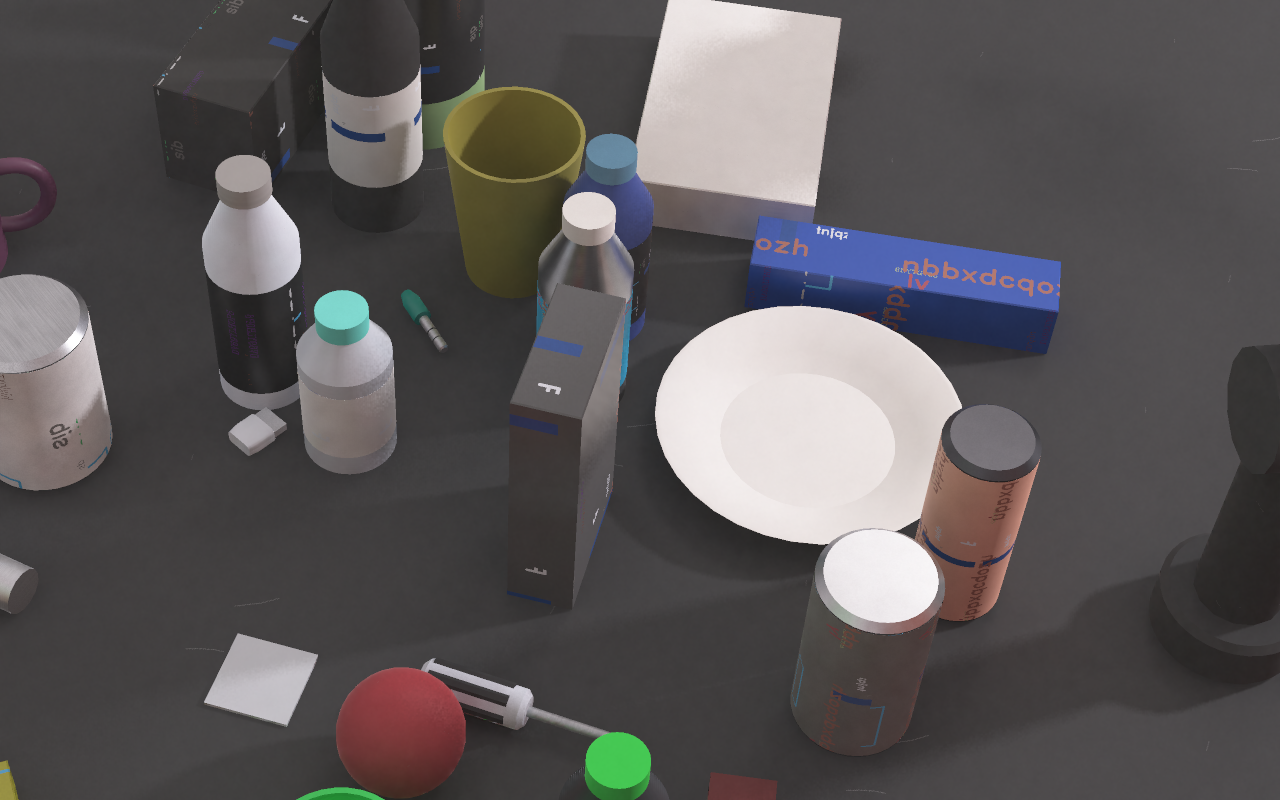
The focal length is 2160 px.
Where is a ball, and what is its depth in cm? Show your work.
Position in the image: (400, 732)
Edges: (343, 704), (458, 761)
Size in the image = sqrt((458 - 343)^2 + (761 - 704)^2) = 128 px
True size ≈ 6.5 cm
Distance = focal length * true size / size in the image = 2160 * 6.5 / 128 = 109.7 cm
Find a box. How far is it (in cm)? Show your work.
Position in the image: (736, 116)
Edges: (644, 107), (824, 133)
Size in the image = sqrt((824 - 644)^2 + (133 - 107)^2) = 182 px
True size ≈ 12.0 cm
Distance = focal length * true size / size in the image = 2160 * 12.0 / 182 = 142.4 cm
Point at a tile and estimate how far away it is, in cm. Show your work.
Position in the image: (261, 680)
Edges: (221, 668), (302, 691)
Size in the image = sqrt((302 - 221)^2 + (691 - 668)^2) = 84 px
True size ≈ 4.6 cm
Distance = focal length * true size / size in the image = 2160 * 4.6 / 84 = 118.3 cm
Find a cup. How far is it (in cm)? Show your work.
Position in the image: (510, 207)
Edges: (454, 202), (574, 181)
Size in the image = sqrt((574 - 454)^2 + (202 - 181)^2) = 122 px
True size ≈ 7.5 cm
Distance = focal length * true size / size in the image = 2160 * 7.5 / 122 = 132.8 cm
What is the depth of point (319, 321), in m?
1.191
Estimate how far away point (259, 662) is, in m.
1.173
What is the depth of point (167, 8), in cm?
153.2
